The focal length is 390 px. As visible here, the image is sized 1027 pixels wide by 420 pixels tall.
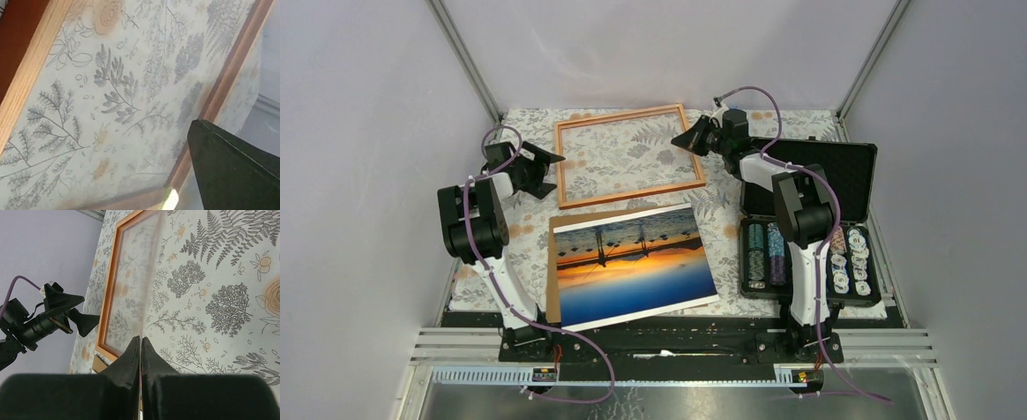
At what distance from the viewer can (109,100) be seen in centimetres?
27.0

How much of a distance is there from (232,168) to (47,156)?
142mm

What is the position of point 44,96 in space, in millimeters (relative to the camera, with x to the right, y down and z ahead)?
(-50, -5, 198)

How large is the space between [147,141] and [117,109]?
4.27 inches

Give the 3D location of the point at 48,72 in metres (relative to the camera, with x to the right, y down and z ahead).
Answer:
(-0.047, -0.016, 0.192)

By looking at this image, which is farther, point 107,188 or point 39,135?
point 107,188

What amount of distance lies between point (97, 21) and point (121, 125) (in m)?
0.119

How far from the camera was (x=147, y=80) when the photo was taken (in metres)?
0.315

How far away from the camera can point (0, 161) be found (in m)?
0.189

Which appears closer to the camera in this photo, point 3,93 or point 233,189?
point 233,189

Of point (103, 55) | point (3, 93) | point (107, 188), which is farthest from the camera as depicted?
point (107, 188)

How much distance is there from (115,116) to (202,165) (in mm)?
158

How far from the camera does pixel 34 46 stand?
147mm

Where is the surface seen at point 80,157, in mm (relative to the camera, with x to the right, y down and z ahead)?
(-42, 36, 270)

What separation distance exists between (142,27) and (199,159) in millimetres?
143

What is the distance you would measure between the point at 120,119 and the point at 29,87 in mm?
152

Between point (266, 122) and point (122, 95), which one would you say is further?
point (266, 122)

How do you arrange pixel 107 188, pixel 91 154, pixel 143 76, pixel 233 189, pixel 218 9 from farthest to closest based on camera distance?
1. pixel 218 9
2. pixel 107 188
3. pixel 143 76
4. pixel 91 154
5. pixel 233 189

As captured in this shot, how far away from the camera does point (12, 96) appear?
148 millimetres

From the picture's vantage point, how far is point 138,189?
0.437m

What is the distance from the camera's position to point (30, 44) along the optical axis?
14.5cm

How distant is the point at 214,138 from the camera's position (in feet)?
0.417

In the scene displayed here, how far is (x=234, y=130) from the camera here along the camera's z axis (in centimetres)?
90.7
